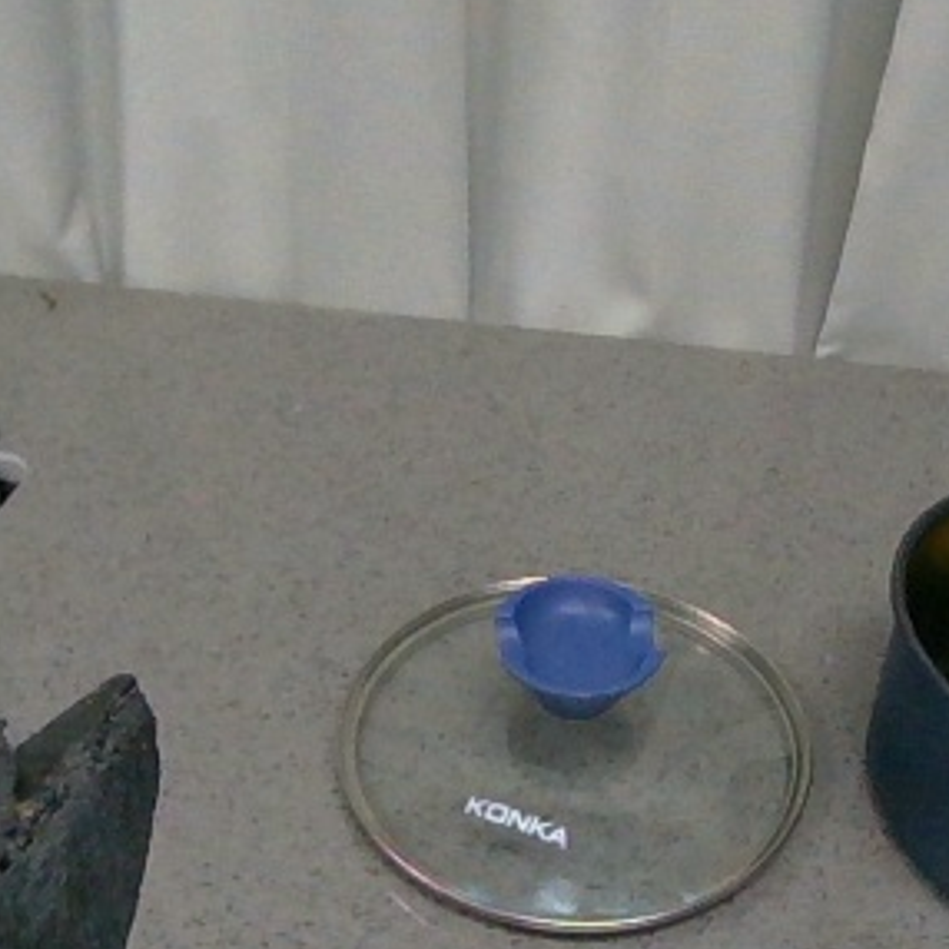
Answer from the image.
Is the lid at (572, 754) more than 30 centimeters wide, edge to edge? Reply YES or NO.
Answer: NO
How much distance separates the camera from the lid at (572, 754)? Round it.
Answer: about 48 centimeters
